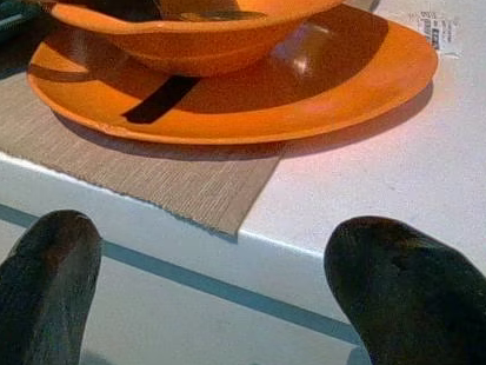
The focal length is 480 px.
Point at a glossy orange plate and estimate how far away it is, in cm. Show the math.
Position in the image: (350, 65)
Opposite edges: (38, 93), (435, 63)
Apparent size = sqrt((435 - 38)^2 + (93 - 63)^2) = 398 px
True size ≈ 20.5 cm
Distance = focal length * true size / apparent size = 480 * 20.5 / 398 = 24.7 cm
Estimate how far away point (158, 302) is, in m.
0.26
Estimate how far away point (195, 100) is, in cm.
25.3
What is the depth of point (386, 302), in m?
0.08
